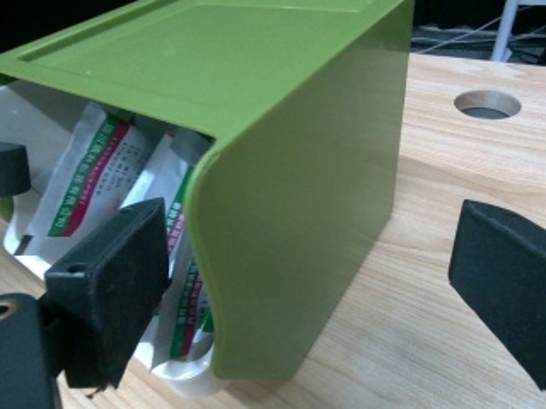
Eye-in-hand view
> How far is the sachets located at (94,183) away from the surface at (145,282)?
I get 9.5 cm.
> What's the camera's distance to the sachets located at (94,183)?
Roughly 15.8 cm from the viewpoint.
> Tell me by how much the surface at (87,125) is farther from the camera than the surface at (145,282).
6.8 cm.
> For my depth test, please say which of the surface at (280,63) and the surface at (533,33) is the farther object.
The surface at (533,33), it's more distant.
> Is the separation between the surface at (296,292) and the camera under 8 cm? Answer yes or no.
No
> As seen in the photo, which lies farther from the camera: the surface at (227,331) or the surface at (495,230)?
Farther: the surface at (227,331)
